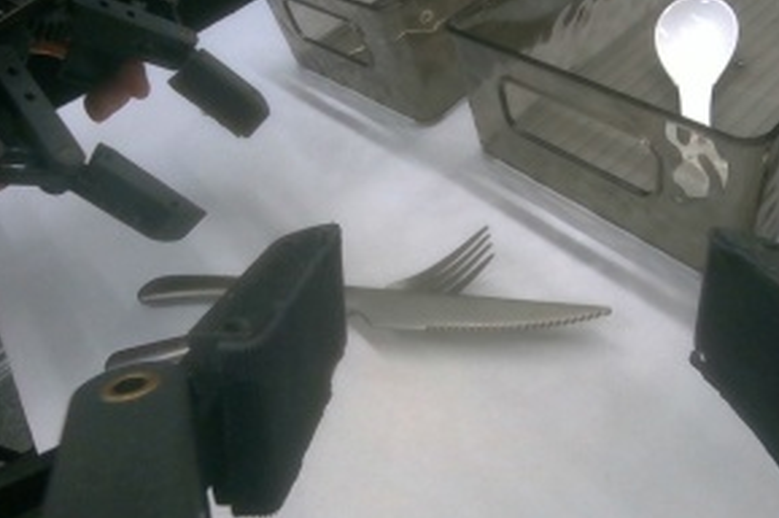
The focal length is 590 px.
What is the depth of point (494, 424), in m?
0.216
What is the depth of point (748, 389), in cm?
8.5
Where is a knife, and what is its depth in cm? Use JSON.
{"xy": [392, 308], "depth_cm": 24.6}
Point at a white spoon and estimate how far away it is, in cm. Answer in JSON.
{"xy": [696, 28], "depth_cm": 31.6}
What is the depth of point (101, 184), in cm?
20.5
